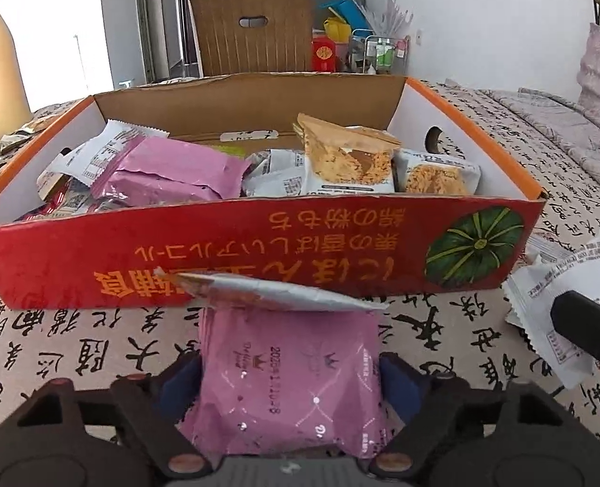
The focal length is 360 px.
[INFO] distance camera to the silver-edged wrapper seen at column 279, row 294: 5.2 inches.
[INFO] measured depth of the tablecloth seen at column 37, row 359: 5.9 inches.
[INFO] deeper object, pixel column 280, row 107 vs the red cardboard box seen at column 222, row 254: Pixel column 280, row 107.
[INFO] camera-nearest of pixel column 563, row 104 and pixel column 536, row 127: Pixel column 536, row 127.
